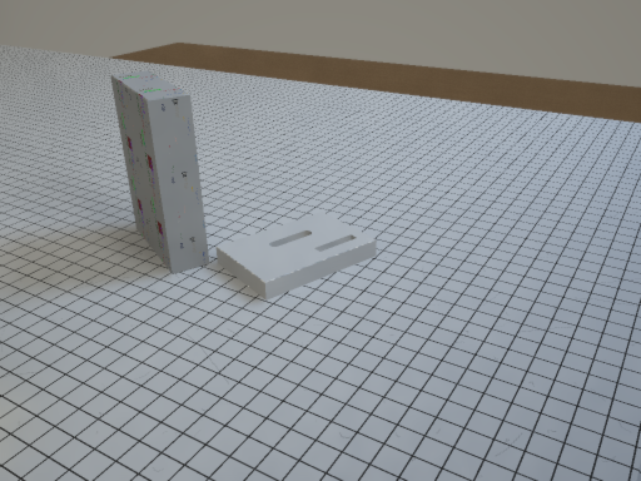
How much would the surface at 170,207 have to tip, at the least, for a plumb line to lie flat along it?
about 0 degrees
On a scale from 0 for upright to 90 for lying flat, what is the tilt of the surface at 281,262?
about 90 degrees
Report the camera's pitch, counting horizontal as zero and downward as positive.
about 27 degrees
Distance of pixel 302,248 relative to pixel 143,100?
about 6.4 inches
